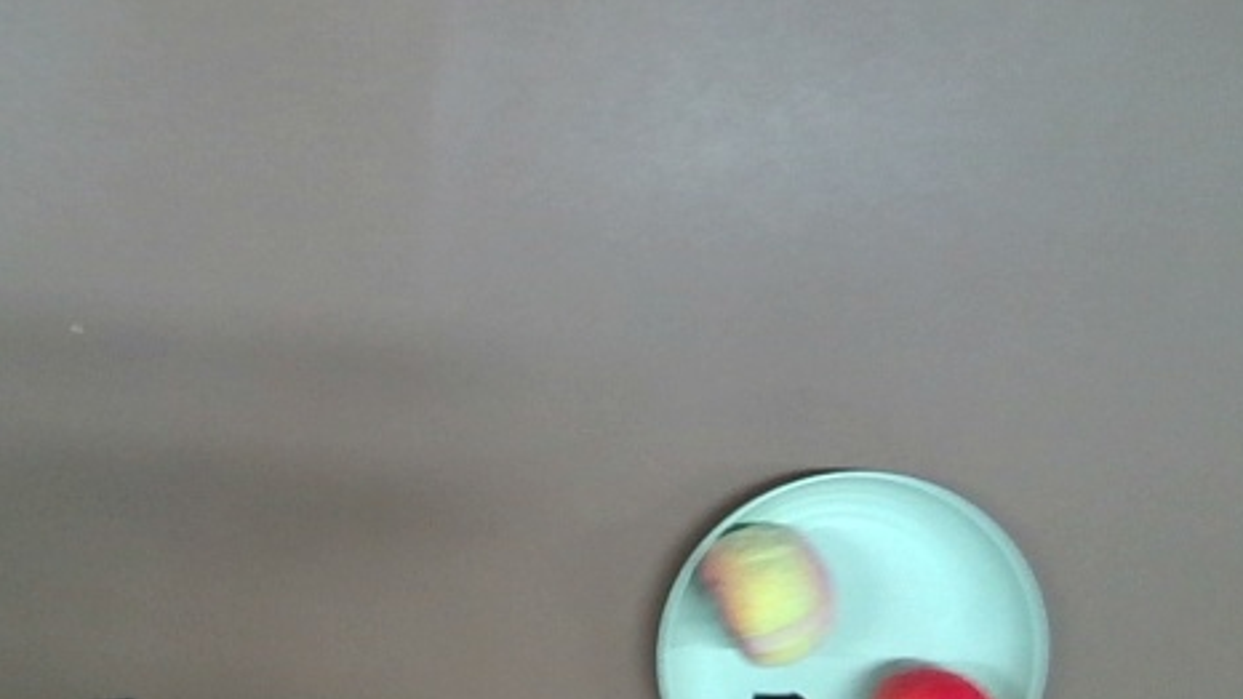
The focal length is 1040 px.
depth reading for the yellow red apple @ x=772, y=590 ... 0.559 metres
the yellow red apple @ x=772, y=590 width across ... 0.062 metres
